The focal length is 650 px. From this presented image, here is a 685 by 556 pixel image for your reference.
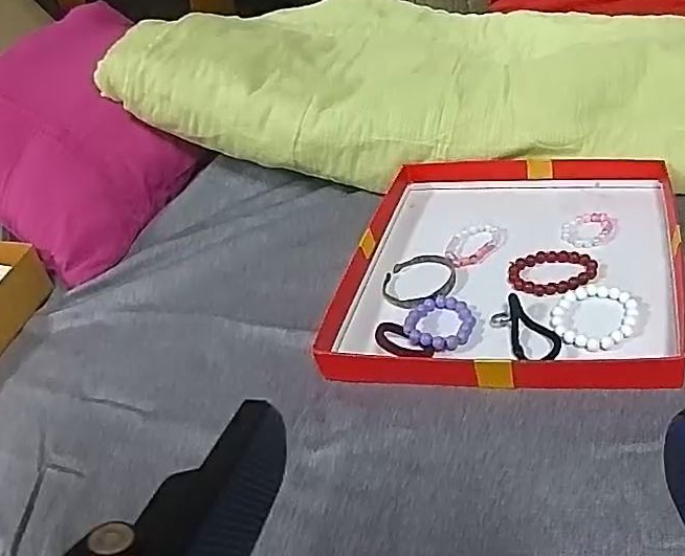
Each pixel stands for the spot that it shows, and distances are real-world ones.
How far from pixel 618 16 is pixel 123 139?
2.462ft

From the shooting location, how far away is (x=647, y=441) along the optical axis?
354 millimetres

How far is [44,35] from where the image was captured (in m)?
0.829

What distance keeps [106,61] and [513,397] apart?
24.35 inches

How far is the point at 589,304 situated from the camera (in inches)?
18.07

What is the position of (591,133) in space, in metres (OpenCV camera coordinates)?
(0.245, -0.144, 0.594)

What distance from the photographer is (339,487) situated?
395 mm

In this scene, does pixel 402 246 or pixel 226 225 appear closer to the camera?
pixel 402 246

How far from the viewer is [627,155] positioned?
57.0cm

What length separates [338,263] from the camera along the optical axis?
0.594m

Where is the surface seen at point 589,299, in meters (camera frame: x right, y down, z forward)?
(0.186, 0.018, 0.464)

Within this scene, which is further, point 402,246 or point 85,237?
point 85,237

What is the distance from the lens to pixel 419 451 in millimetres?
401

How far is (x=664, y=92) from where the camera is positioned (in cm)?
58.3

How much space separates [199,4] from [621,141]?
0.829 m

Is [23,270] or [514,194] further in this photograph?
[23,270]

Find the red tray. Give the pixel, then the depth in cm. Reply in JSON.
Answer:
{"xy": [502, 373], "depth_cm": 41.7}

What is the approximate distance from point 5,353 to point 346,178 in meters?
0.417
